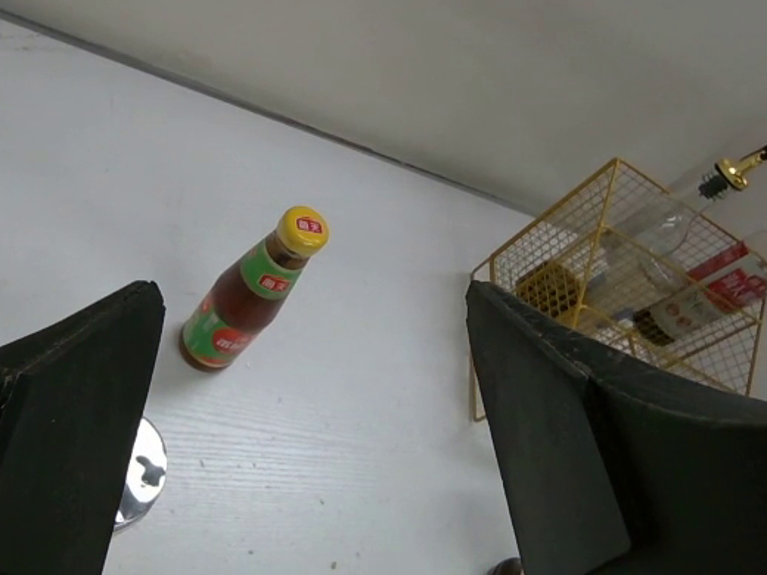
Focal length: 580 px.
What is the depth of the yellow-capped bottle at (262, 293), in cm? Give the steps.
Real size ≈ 4.7 cm
Opposite edges: (229, 268), (281, 307)
Size in the image = √((281 − 229)² + (307 − 268)²) = 65 px
Depth = focal length × real size / size in the image = 580 × 4.7 / 65 = 41.9 cm
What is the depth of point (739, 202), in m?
0.905
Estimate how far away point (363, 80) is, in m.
0.723
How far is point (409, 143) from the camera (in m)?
0.817
